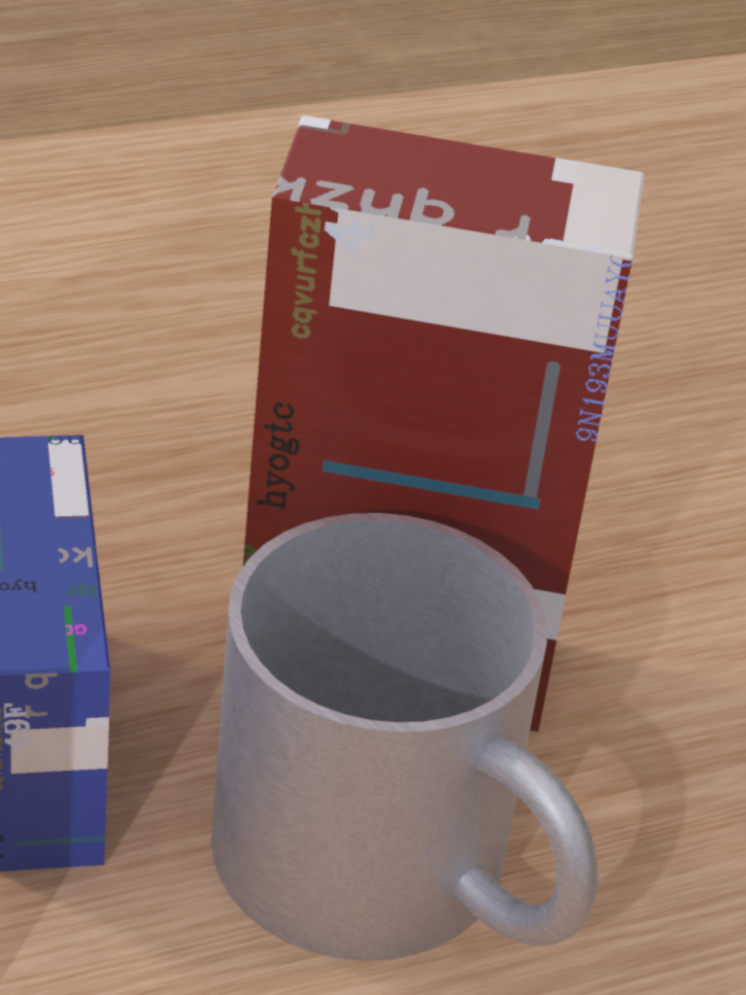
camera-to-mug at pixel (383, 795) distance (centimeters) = 55.1
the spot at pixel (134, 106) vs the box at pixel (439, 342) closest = box at pixel (439, 342)
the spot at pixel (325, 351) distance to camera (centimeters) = 58.6
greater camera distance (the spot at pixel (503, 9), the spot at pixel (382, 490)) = spot at pixel (503, 9)
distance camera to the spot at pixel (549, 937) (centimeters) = 56.1
